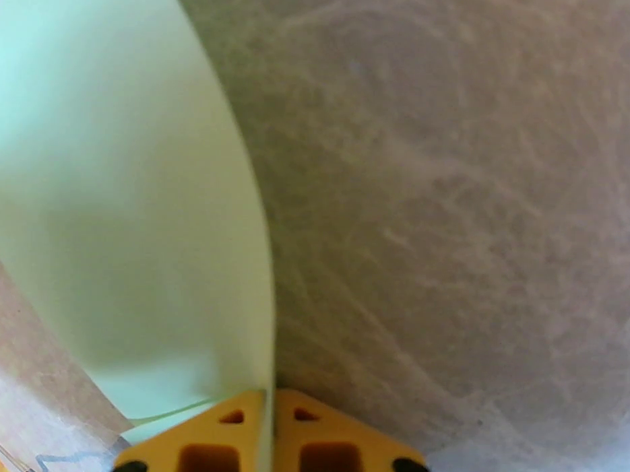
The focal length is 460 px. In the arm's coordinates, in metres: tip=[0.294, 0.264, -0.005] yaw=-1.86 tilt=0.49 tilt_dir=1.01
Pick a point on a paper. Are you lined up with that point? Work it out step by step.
Paper: at (89, 145)
Where the gripper would land: (275, 392)
Error right in the picture ≈ -0.045 m
Error up in the picture ≈ 0.050 m
Picture right, in the arm's axes = (cos(yaw), sin(yaw)) = (cos(-1.86), sin(-1.86)) = (-0.285, -0.958)
Picture up, in the arm's axes = (-sin(yaw), cos(yaw)) = (0.958, -0.285)
Move = error right × picture right + error up × picture up = -0.045 × (-0.285, -0.958) + 0.050 × (0.958, -0.285) = (0.061, 0.029) m
Goal = tip + move = (0.294, 0.264) + (0.061, 0.029) = (0.355, 0.293) m
Length of the move = √(0.061² + 0.029²) = 0.068 m
Lined up (within 0.02 m)? 0.068 ≥ 0.02, so no
